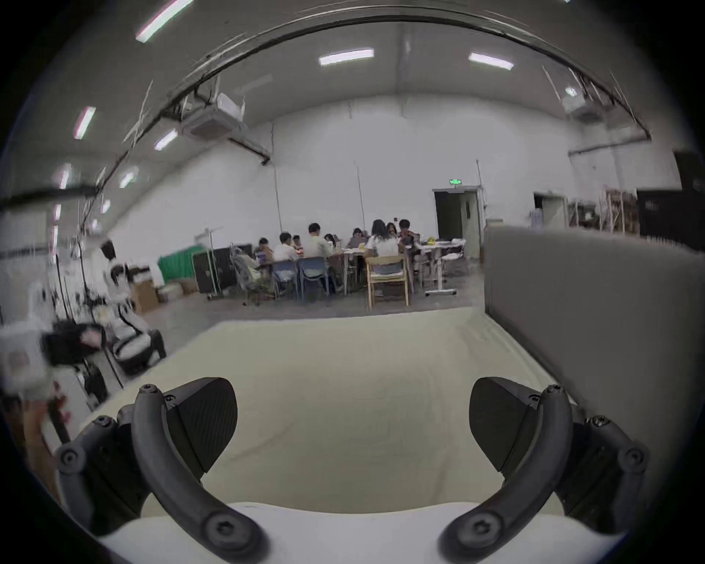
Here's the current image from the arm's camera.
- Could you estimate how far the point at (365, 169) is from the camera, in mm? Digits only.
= 5430
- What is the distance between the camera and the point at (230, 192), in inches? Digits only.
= 241.3
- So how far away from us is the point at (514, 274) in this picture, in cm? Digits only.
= 76.7
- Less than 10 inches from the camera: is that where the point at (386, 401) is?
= Nope
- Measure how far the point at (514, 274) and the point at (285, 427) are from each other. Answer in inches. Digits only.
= 42.9
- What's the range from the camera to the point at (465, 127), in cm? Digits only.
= 462.1
